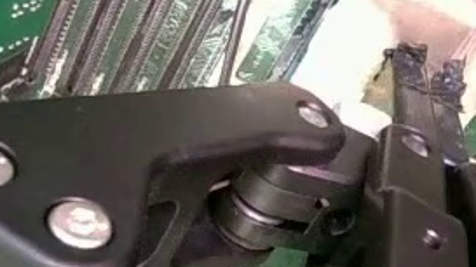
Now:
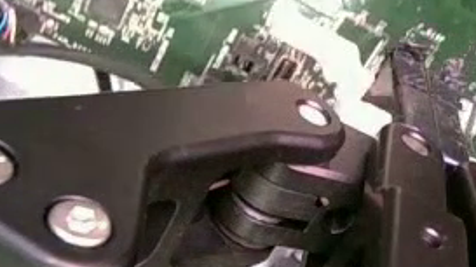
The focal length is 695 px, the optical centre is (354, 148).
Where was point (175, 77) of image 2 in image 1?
out of view
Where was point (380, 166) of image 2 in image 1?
on the gripper
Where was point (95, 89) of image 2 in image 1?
out of view
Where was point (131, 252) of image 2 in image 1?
on the gripper
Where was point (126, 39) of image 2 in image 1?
out of view
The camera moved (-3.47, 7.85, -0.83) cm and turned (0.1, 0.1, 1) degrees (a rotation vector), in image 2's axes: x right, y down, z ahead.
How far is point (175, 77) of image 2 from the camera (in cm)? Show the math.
Same point in image 1: out of view, so can't triangulate
Depth by eye ~ 23.4 cm
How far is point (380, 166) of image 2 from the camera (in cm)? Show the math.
Same point in image 1: it moves with the camera, so can't triangulate
Depth by eye ~ 11.1 cm
